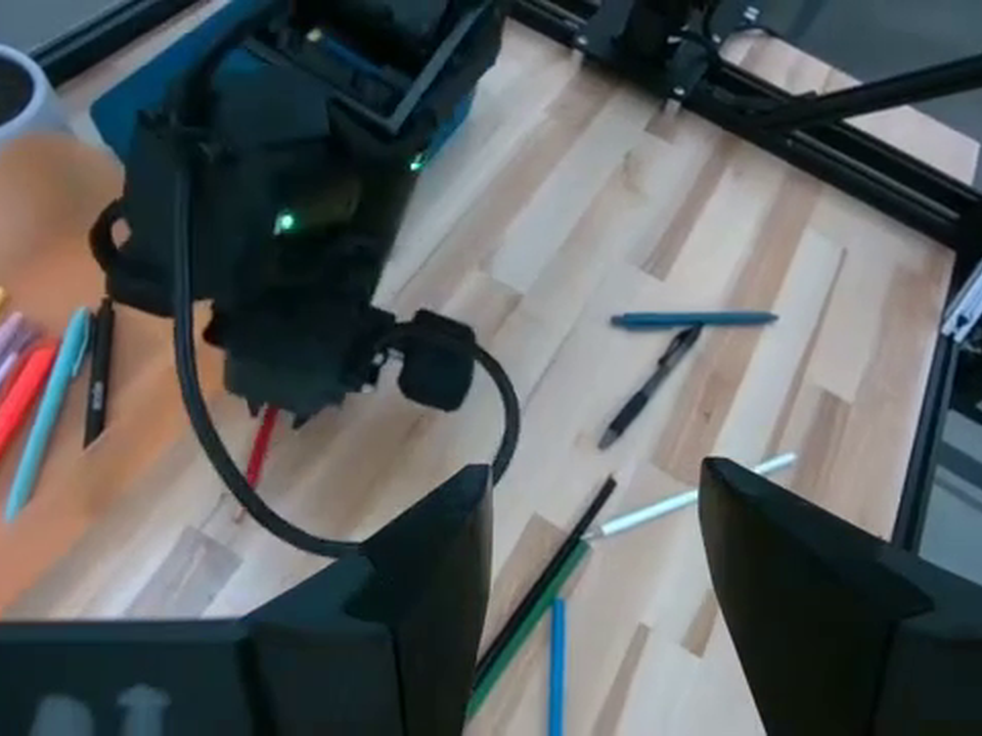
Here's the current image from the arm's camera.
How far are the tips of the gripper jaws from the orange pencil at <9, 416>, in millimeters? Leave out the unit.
419
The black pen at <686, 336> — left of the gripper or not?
No
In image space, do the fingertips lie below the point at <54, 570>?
No
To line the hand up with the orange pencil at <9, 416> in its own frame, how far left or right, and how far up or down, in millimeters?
318 to the left, then 98 down
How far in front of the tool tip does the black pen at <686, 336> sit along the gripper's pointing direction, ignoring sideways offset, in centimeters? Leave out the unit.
40.2
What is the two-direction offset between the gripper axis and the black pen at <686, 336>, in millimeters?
109 to the right, then 93 down
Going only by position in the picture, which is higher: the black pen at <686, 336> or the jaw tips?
The black pen at <686, 336>
